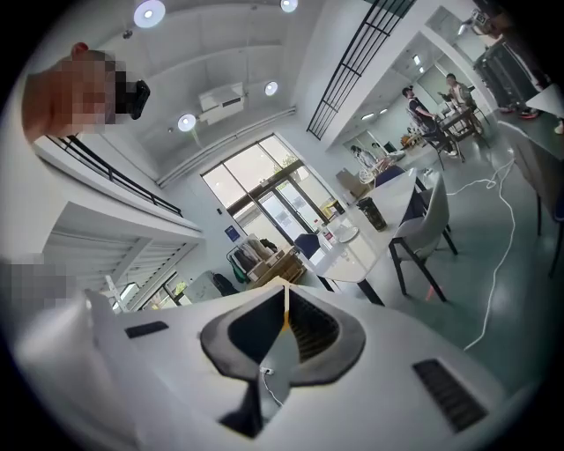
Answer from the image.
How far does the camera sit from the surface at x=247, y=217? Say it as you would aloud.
Four hundred five centimetres

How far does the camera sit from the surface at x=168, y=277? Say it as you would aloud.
Three hundred five centimetres

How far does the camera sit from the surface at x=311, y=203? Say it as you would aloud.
Four hundred sixty centimetres

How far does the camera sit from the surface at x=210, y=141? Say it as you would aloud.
Three hundred sixty-two centimetres

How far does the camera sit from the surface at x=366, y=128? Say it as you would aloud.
Four hundred sixty-nine centimetres

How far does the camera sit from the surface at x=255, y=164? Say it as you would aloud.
Four hundred forty-two centimetres

